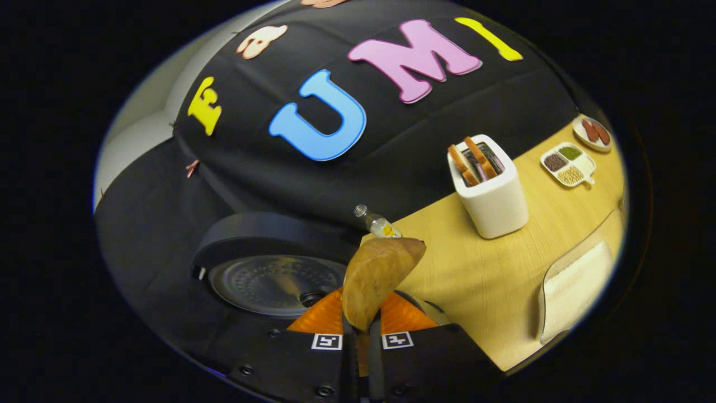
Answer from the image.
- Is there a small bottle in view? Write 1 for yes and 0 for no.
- 1
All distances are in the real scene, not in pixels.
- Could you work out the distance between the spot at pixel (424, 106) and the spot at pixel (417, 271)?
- 53.1 cm.
